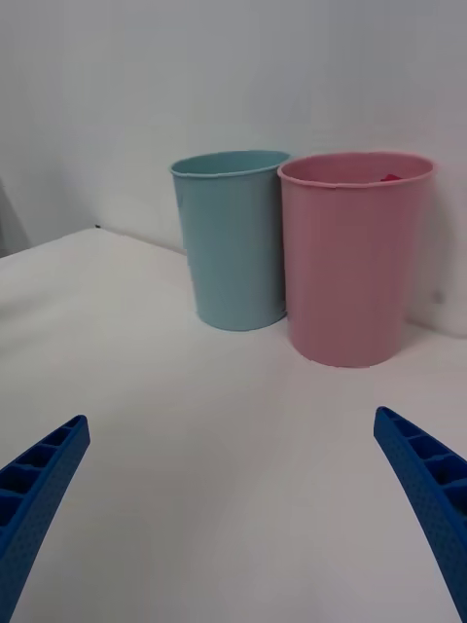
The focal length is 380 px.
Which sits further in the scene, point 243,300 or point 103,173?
point 103,173

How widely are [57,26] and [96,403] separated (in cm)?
78.9

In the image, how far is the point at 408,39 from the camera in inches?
15.57

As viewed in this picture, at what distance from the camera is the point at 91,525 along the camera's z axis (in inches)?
12.78

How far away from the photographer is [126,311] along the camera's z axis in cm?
63.8

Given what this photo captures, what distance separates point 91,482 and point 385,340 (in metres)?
0.356

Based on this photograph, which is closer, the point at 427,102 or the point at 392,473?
the point at 392,473

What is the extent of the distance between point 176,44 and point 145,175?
263 mm

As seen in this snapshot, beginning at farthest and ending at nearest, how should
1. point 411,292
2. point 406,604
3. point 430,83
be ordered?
point 411,292
point 430,83
point 406,604

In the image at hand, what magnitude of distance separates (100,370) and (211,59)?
479mm

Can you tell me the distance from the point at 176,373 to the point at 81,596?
0.827 ft

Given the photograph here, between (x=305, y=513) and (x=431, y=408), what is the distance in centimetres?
18.4

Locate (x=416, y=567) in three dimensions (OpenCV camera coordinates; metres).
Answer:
(0.137, 0.184, 0.276)

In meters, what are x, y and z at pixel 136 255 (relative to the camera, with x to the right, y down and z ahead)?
(-0.204, -0.129, 0.841)

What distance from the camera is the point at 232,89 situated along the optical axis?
563 mm

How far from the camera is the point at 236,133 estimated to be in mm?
595

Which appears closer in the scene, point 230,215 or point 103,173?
point 230,215

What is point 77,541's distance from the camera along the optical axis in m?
0.314

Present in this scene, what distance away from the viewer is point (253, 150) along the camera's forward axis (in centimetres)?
55.7

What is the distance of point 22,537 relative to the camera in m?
0.092

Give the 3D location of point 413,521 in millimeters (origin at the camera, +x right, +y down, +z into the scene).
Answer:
(147, 166, 304)

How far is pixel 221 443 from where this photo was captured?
1.272ft

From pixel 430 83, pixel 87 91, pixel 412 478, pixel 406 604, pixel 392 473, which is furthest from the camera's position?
pixel 87 91
